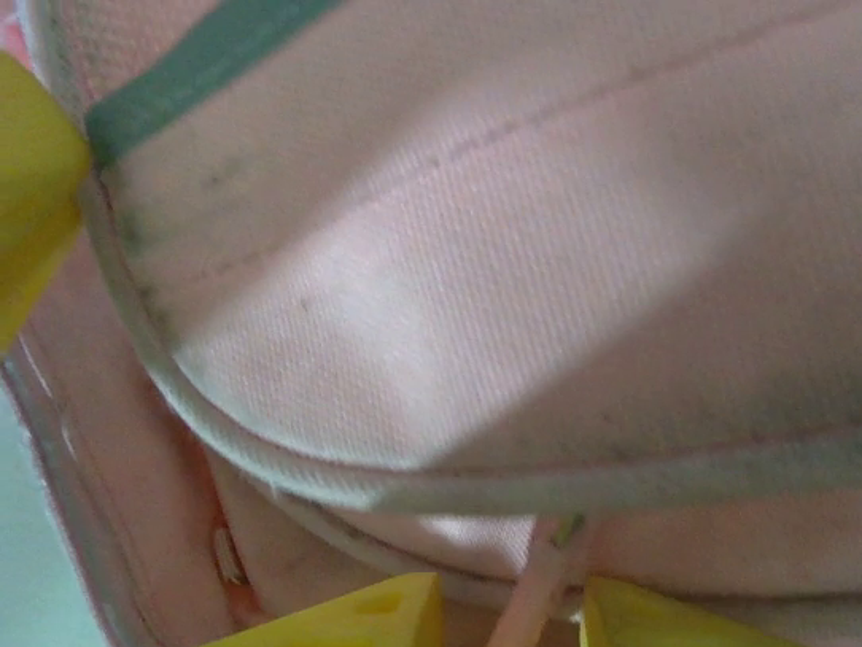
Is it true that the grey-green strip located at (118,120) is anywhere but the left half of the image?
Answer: no
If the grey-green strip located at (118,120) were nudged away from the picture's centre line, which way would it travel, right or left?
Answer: left
